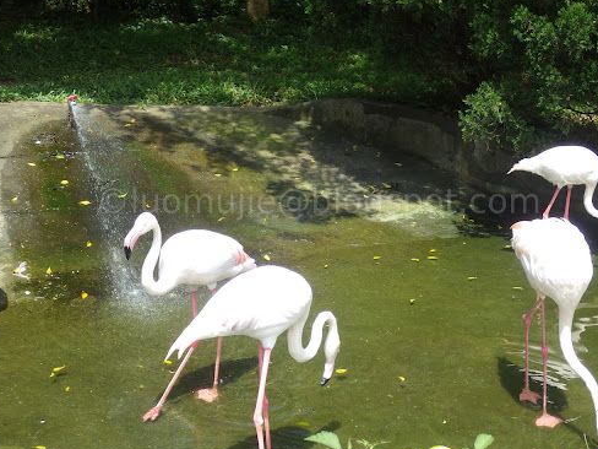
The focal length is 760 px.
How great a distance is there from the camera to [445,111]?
10091mm

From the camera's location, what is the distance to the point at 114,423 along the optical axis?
4850 mm

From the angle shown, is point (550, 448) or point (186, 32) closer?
point (550, 448)

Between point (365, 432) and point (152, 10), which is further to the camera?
point (152, 10)

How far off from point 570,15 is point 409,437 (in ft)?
15.3

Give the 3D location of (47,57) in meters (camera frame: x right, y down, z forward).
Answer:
(-4.53, -3.01, 14.07)

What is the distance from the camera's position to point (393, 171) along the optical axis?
9676 millimetres

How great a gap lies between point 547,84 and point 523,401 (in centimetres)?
357

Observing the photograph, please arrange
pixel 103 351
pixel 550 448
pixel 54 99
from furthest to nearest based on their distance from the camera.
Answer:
1. pixel 54 99
2. pixel 103 351
3. pixel 550 448

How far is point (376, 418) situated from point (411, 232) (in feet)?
11.9

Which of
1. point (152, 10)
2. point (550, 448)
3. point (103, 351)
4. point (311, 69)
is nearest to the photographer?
point (550, 448)

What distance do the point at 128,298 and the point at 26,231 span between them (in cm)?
163

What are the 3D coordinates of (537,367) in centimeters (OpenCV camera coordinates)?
(178, 107, 559)

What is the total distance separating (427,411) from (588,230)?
424cm

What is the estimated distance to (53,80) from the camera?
12513 millimetres

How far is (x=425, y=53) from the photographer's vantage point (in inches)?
365

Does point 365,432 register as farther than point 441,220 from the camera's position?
No

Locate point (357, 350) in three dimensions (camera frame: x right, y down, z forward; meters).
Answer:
(0.44, 0.96, 5.78)

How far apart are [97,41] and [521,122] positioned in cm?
960

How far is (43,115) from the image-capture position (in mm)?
9804

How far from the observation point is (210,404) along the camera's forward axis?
16.8 feet

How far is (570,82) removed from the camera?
7482mm

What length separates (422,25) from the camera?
910 cm
